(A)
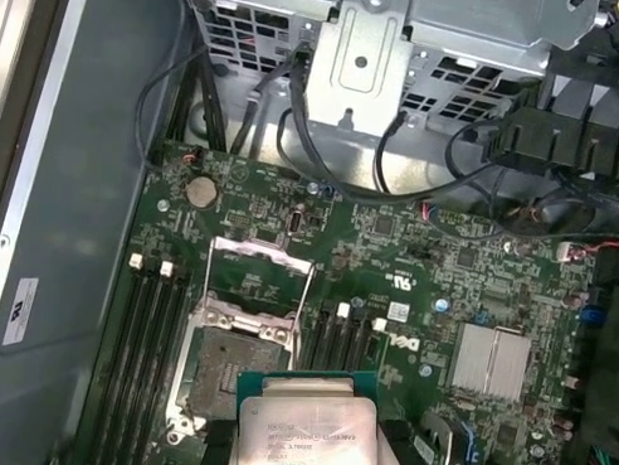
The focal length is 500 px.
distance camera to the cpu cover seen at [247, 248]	33 cm.
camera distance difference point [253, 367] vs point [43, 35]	13 cm.
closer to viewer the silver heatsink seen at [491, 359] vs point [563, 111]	Point [563, 111].
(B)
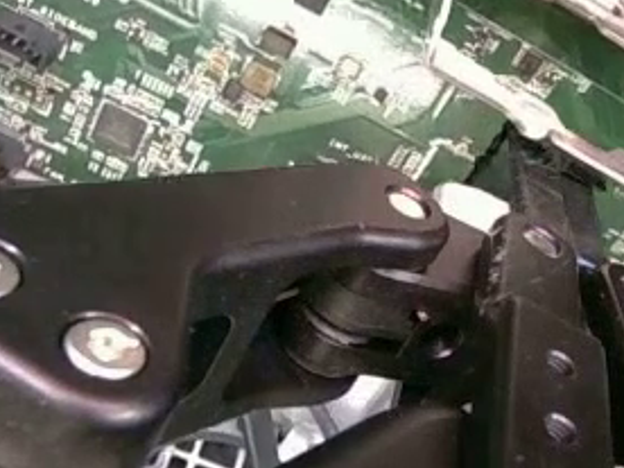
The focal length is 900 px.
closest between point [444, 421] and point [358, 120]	Point [444, 421].
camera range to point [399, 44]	20 cm.
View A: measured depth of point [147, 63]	29 cm.
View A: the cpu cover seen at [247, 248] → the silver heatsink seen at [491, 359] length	17 cm.
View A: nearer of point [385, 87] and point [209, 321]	Point [385, 87].
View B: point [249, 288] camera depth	10 cm.
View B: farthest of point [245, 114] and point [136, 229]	Point [245, 114].
